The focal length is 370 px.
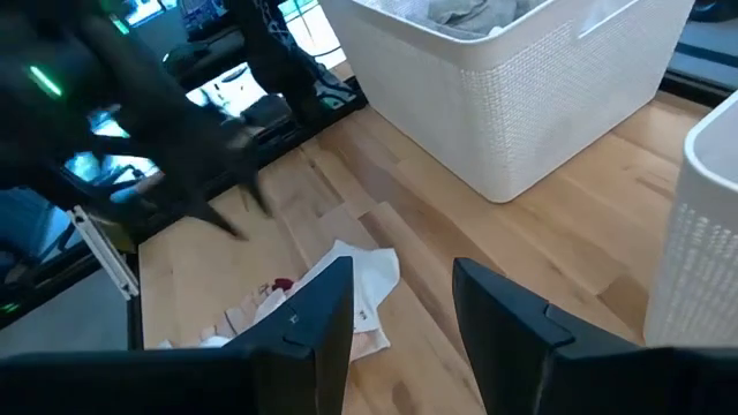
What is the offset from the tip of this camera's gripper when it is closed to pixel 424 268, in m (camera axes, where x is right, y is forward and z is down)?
(0.043, 0.308, 0.048)

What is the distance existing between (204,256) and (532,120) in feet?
1.52

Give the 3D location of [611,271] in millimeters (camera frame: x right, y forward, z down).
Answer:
(222, 351, 60)

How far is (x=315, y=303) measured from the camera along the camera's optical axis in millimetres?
74

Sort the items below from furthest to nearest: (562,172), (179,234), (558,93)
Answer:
(179,234) → (562,172) → (558,93)

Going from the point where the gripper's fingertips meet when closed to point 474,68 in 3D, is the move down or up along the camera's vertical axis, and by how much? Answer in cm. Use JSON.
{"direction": "up", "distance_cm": 12.6}

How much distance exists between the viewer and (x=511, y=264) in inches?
15.25

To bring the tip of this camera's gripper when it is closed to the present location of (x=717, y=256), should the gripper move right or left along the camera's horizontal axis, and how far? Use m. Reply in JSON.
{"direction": "right", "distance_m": 0.153}

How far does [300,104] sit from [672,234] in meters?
0.54

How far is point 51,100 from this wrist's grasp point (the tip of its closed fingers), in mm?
231

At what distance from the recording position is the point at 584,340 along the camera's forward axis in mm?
62

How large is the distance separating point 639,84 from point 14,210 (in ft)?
10.02

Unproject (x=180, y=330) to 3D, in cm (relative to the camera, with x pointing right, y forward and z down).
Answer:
(-24.6, 46.7, 15.4)

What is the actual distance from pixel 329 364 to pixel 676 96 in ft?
1.85

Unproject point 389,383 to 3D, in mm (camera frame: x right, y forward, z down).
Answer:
(12, 350, 164)

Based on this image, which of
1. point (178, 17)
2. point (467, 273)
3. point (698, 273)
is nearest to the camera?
point (467, 273)

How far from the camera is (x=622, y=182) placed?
1.334ft

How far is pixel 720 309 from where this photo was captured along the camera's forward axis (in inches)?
7.94

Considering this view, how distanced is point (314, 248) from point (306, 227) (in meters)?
0.04

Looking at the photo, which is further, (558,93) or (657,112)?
(657,112)

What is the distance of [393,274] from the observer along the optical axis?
419 millimetres

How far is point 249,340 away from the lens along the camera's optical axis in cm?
6.1

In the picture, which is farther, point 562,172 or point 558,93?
point 562,172

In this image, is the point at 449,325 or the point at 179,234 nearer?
the point at 449,325

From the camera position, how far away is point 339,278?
8.7 cm

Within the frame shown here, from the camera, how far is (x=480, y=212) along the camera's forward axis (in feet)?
1.45

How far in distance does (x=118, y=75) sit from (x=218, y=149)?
8.3 centimetres
